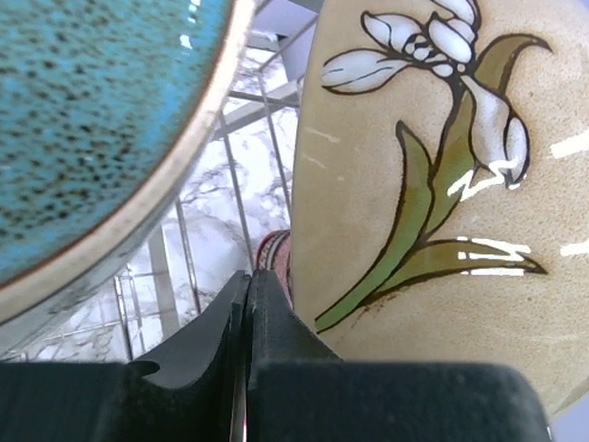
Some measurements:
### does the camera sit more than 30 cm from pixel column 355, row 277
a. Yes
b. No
b

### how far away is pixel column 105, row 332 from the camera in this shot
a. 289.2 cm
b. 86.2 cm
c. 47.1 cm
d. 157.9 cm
c

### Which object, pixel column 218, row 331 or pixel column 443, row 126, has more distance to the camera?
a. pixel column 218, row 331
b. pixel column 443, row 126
b

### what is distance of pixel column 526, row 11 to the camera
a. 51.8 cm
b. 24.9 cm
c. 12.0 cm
c

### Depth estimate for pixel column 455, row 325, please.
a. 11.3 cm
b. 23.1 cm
a

